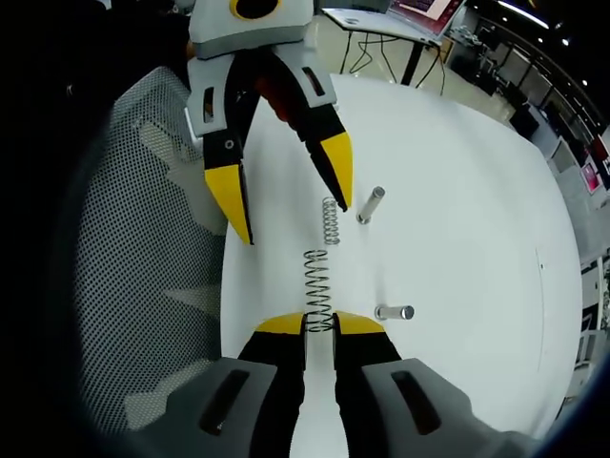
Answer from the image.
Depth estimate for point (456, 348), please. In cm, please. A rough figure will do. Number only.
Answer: 17
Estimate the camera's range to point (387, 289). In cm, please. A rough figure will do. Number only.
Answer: 20
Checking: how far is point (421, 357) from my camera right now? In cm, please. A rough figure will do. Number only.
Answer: 17
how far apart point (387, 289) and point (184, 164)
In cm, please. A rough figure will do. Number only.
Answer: 26
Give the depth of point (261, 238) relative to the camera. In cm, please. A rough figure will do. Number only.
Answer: 22
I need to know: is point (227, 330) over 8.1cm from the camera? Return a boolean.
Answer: True
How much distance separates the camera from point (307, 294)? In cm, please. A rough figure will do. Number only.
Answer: 19
